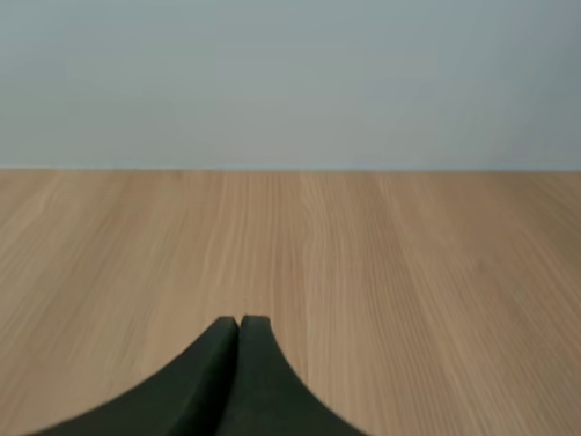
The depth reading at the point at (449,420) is 9.7 in.
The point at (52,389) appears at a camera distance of 10.2 in.
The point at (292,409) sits 2.7 in from the camera.
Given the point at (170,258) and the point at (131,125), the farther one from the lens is the point at (131,125).
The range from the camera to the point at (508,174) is 19.4 in.
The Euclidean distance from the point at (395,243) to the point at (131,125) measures 11.4 in.
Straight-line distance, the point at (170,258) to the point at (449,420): 9.1 in.
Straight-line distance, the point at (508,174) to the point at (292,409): 19.4 in.
